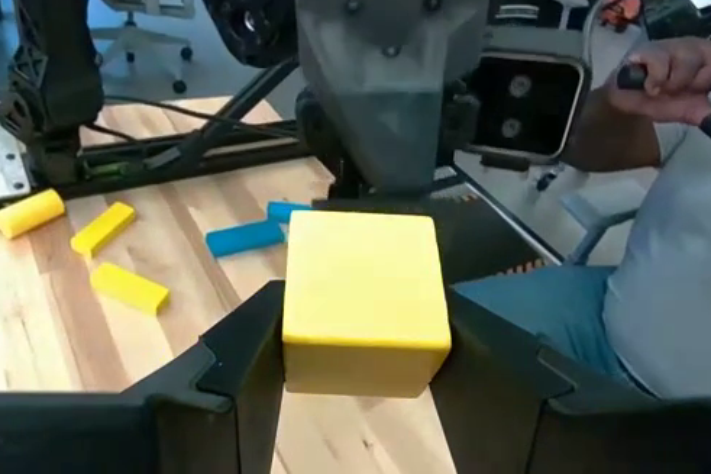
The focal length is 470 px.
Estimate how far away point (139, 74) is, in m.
2.364
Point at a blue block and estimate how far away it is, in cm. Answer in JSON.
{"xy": [257, 235], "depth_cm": 56.9}
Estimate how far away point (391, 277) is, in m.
0.088
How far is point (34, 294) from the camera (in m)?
0.449
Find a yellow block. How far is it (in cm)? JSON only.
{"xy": [367, 341], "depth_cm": 8.1}
